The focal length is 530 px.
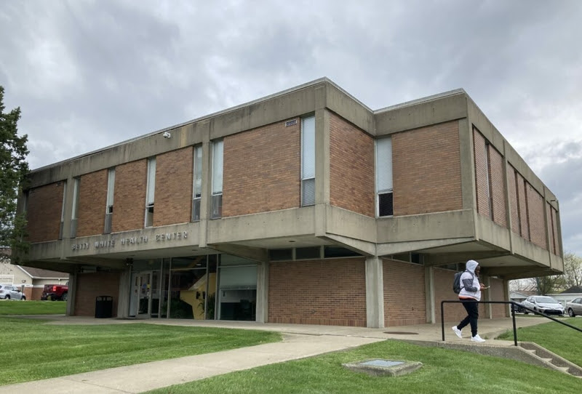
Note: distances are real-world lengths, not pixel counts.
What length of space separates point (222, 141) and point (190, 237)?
3743 millimetres

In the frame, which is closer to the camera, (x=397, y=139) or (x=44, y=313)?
(x=397, y=139)

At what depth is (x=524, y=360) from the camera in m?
10.2

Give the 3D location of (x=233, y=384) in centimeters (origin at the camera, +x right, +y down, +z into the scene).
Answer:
(-73, 240, 686)

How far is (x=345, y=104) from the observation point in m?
17.8

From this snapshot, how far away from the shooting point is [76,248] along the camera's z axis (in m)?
24.5

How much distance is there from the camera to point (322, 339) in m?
12.3

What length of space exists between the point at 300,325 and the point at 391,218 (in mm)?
4745

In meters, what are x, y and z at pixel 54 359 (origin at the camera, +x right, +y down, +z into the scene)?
(-4.20, 2.89, 9.52)

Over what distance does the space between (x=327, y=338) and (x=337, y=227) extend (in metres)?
4.51

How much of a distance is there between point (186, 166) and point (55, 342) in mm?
10072

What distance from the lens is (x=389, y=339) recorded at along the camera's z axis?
1223cm

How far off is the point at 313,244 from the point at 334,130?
4162 mm

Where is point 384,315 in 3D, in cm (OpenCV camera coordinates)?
(305, 386, 1747)

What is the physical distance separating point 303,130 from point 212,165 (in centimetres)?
418

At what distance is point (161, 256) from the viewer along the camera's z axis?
23797mm

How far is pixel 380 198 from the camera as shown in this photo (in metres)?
18.8

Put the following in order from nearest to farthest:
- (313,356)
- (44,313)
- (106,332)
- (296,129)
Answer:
1. (313,356)
2. (106,332)
3. (296,129)
4. (44,313)

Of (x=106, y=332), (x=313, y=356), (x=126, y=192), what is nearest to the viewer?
(x=313, y=356)

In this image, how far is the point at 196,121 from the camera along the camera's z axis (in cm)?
2083

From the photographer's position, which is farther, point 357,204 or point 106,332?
point 357,204

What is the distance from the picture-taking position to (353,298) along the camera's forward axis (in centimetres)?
1788
